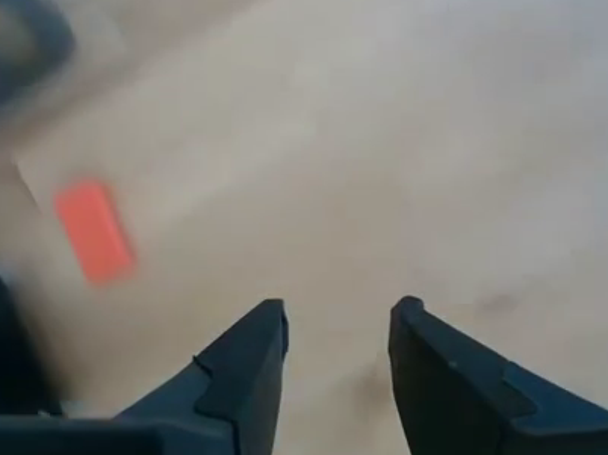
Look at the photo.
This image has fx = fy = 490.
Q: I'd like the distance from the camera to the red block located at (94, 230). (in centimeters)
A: 30.4 centimeters
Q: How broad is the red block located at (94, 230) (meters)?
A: 0.034 meters
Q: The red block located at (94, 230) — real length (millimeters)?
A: 67 millimeters
